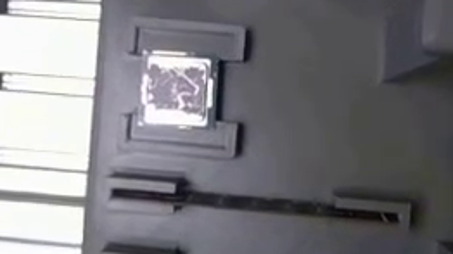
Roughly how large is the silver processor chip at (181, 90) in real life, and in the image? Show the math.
True size ≈ 3.6 cm
Edge pixels: (140, 88), (214, 92)
Size in pixels = sqrt((214 - 140)^2 + (92 - 88)^2) = 74 px
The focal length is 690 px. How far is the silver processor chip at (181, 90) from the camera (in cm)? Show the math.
Depth = focal length * true size / size in pixels = 690 * 3.6 / 74 = 33.6 cm
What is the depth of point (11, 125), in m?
0.356
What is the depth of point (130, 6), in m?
0.343
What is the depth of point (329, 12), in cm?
33.8
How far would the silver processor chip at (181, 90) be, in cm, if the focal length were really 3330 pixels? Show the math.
Depth = focal length * true size / size in pixels = 3330 * 3.6 / 74 = 162.0 cm
